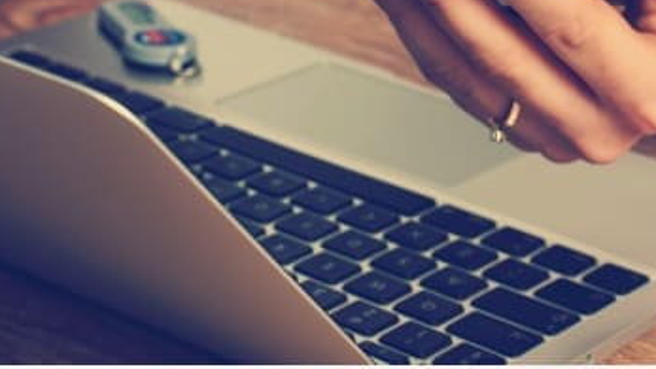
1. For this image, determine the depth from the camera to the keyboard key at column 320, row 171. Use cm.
73.0
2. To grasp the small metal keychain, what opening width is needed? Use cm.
1.9
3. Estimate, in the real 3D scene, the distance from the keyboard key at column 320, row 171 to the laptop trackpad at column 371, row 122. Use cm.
5.8
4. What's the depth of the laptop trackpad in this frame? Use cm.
78.4
